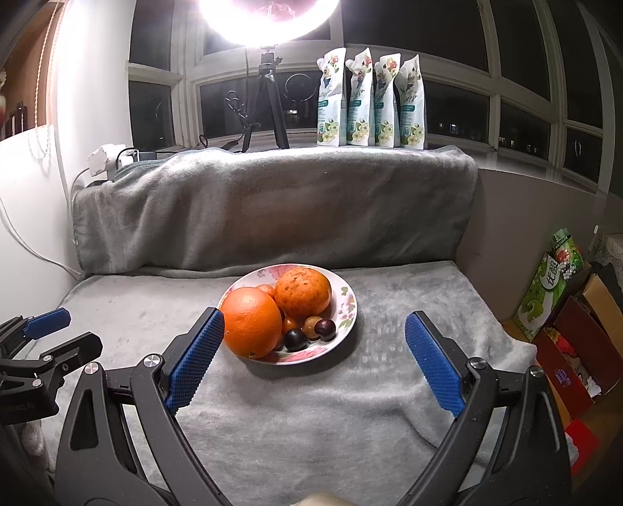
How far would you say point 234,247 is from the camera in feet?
1.254

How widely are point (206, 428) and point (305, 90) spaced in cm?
116.5

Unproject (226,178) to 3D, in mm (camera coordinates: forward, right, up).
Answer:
(324, -126, 97)

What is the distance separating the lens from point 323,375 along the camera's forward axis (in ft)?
0.754

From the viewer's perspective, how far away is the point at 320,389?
8.49 inches

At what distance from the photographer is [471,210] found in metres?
0.359

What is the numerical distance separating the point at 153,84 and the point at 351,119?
87.0cm

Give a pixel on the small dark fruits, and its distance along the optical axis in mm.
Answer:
(325, 329), 247 mm

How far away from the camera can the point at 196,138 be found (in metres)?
0.975

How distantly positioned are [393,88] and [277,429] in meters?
0.588

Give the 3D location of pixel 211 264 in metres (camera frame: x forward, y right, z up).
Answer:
(0.403, -0.182, -0.033)

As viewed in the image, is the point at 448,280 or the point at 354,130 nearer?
the point at 448,280

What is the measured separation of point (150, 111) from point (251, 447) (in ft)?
3.626

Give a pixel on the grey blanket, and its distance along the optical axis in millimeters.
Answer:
(311,408), 195 millimeters

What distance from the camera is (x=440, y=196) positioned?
34.6cm

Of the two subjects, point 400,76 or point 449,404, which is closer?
point 449,404

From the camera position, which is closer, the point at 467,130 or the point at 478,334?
the point at 478,334

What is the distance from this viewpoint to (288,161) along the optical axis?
32.8 centimetres

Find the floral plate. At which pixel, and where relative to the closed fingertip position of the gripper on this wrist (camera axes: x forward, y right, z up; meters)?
(348, 307), offset (0.161, 0.043, -0.040)

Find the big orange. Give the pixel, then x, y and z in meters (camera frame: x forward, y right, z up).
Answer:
(253, 327), at (0.203, -0.054, -0.073)

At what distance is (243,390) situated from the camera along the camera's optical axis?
213 millimetres
